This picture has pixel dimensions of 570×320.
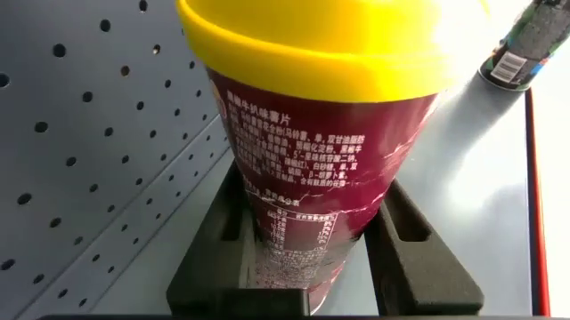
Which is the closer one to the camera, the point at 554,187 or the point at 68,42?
the point at 68,42

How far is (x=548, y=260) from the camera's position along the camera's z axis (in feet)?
0.814

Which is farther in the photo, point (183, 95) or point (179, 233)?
point (179, 233)

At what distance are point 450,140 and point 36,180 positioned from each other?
35.1 cm

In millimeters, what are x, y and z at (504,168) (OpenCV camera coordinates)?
(227, 3, 296)

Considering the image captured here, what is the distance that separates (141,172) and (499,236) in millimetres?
288

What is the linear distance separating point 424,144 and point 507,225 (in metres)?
0.105

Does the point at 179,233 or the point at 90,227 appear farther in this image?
the point at 179,233

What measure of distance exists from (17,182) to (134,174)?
64 mm

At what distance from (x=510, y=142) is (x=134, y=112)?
0.371 metres

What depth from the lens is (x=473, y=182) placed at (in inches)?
11.15

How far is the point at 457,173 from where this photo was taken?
0.290m

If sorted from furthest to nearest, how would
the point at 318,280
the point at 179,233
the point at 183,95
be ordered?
the point at 179,233
the point at 183,95
the point at 318,280

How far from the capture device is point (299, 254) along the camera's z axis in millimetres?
93

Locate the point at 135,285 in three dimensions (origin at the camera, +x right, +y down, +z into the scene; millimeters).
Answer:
(-107, 87, 212)

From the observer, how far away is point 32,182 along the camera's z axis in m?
0.130

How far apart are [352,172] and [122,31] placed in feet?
0.456

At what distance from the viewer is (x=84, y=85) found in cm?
13.4

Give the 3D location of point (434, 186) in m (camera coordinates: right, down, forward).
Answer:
(0.146, 0.020, 0.280)

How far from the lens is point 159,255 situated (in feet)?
0.742

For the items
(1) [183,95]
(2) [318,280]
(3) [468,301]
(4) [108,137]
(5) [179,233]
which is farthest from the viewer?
(5) [179,233]

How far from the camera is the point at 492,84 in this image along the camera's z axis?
39.0 centimetres

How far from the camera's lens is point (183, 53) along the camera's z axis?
7.26 inches
